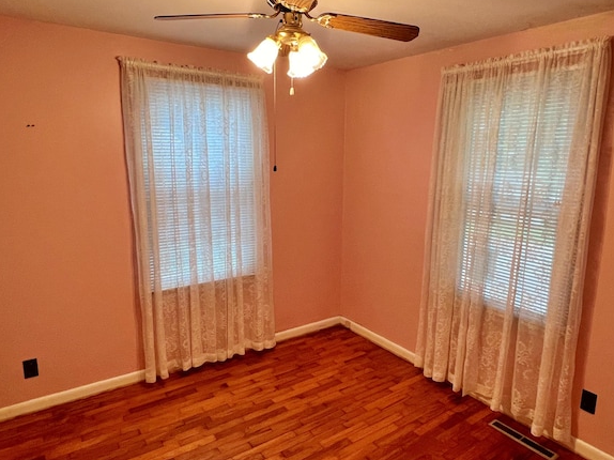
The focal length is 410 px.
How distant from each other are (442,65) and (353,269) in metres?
1.87

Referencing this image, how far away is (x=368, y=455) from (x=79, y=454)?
1.60 meters

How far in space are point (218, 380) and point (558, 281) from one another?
2345 mm

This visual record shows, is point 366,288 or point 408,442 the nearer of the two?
point 408,442

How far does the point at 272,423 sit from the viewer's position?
8.34ft

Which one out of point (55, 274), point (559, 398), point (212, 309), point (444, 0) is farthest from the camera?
point (212, 309)

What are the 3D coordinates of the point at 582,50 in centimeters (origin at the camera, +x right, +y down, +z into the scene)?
(140, -91, 201)

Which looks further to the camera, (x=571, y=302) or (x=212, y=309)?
(x=212, y=309)

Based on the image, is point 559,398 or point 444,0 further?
point 559,398

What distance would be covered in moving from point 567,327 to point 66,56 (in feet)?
10.7

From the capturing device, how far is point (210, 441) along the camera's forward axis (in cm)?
238

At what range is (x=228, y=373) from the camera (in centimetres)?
311

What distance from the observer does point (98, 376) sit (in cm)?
286

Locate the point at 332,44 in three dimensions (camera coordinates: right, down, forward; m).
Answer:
(0.17, -1.24, 2.70)

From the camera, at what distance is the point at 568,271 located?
2.12 metres

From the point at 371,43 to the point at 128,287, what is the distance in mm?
2331

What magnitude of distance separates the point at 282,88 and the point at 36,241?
79.7 inches

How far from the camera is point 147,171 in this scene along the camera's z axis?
2.73 metres

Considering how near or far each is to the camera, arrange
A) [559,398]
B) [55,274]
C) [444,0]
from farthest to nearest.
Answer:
[55,274], [559,398], [444,0]

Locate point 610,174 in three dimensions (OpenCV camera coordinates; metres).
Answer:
(1.54, -0.28, 2.01)

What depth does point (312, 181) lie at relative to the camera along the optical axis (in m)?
3.56

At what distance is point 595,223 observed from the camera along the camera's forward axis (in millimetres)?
2073

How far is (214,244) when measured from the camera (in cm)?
305
